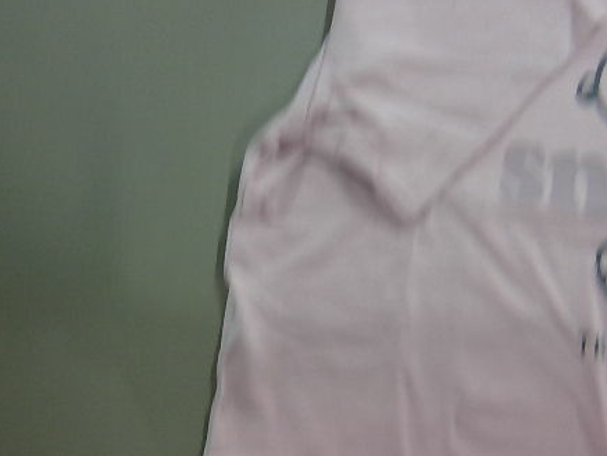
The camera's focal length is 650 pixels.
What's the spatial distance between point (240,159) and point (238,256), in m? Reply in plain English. The segment joining point (240,159) and point (238,256) has a length of 0.054 meters.
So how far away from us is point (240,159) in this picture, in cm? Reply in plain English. The estimated depth of point (240,159) from the camera is 35.9 centimeters.
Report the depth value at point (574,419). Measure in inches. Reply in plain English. Along the camera's viewing axis, point (574,419) is 13.8 inches out.
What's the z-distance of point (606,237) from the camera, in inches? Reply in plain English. The estimated depth of point (606,237) from the camera is 14.6 inches.
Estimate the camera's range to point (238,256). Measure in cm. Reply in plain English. The distance from the camera to point (238,256) is 35.1 centimeters.
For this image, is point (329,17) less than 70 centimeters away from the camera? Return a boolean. true
